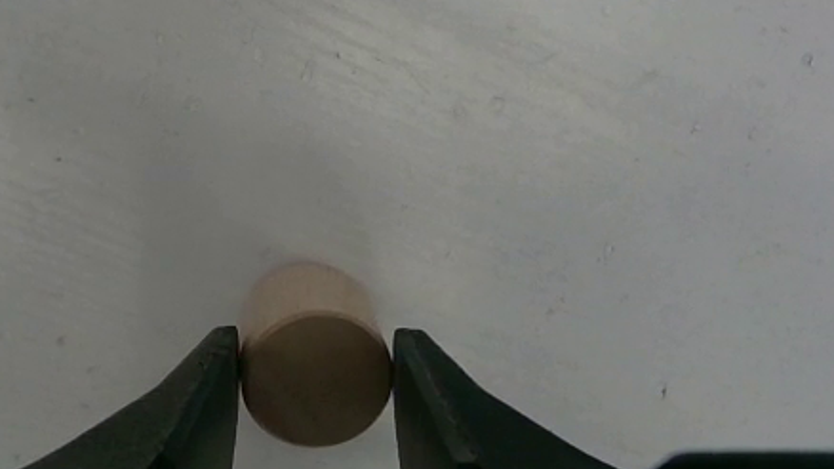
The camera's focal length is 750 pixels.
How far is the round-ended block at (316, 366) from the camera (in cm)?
14.9
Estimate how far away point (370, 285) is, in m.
0.166
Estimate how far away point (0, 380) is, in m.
0.162
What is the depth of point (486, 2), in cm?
15.2
